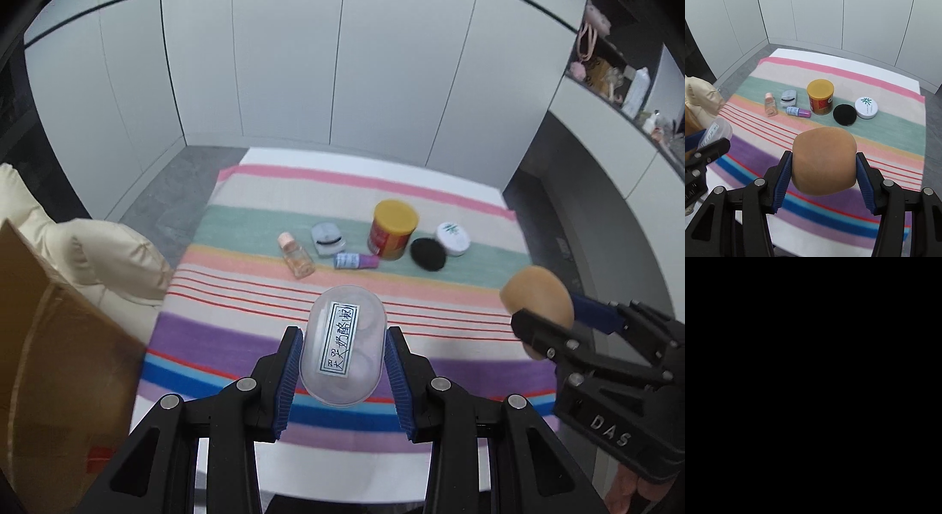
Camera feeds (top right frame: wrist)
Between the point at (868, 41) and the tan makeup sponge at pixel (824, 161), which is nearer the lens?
Should be the tan makeup sponge at pixel (824, 161).
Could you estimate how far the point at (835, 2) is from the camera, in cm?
I'd estimate 72.5 cm.
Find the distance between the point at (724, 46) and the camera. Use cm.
Roughly 95.6 cm from the viewpoint.
